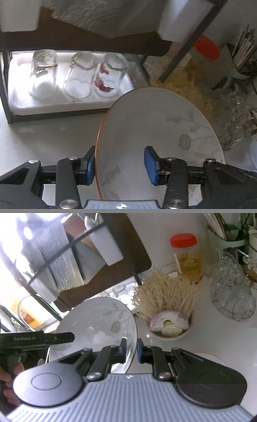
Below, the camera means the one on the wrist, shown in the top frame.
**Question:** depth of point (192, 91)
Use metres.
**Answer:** 0.358 metres

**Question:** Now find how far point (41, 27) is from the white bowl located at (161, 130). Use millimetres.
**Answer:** 230 millimetres

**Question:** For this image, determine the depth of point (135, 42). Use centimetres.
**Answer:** 35.9 centimetres

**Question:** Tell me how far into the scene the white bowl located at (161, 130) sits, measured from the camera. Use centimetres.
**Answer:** 21.2 centimetres

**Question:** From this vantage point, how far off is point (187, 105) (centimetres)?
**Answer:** 22.3 centimetres

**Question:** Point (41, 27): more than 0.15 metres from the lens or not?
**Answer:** yep

